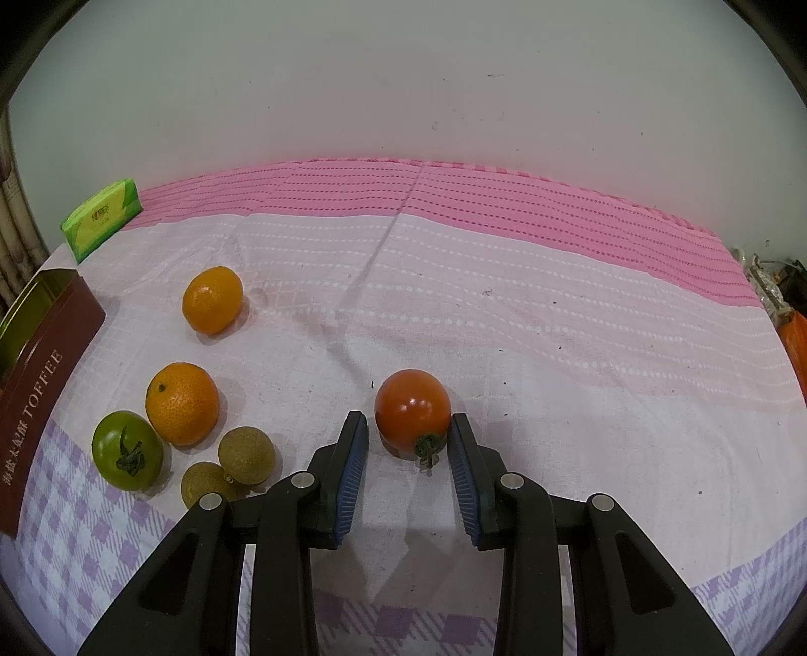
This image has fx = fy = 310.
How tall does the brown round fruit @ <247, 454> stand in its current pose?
1.9 centimeters

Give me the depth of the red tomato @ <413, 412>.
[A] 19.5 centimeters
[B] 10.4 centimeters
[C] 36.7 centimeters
[B]

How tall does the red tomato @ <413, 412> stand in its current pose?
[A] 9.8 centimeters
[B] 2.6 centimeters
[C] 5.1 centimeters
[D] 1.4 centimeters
[B]

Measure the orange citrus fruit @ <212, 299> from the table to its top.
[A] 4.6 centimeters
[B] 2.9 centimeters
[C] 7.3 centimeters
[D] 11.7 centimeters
[B]

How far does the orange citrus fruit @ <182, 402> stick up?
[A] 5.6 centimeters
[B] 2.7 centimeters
[B]

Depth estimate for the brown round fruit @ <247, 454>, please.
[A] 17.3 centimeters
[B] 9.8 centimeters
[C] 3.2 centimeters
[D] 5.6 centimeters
[B]

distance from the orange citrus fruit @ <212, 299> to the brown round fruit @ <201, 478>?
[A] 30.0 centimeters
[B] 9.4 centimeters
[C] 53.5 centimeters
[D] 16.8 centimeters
[B]

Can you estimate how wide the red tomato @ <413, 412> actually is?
2.8 centimeters

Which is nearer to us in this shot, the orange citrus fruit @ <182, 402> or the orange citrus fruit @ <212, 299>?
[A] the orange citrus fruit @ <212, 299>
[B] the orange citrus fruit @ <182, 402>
[B]

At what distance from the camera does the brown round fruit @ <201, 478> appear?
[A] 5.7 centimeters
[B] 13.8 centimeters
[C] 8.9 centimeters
[C]

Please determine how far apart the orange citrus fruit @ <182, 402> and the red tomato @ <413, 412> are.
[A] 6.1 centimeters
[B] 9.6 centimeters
[B]

